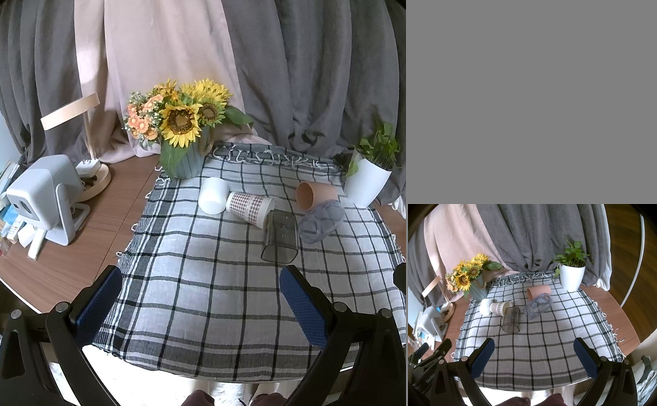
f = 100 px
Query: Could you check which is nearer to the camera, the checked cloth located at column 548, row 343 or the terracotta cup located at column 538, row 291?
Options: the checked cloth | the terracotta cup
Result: the checked cloth
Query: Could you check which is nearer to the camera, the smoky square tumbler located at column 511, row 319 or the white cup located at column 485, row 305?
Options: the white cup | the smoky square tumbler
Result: the smoky square tumbler
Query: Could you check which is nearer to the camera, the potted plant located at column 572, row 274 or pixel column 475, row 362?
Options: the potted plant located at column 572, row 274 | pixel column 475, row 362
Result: pixel column 475, row 362
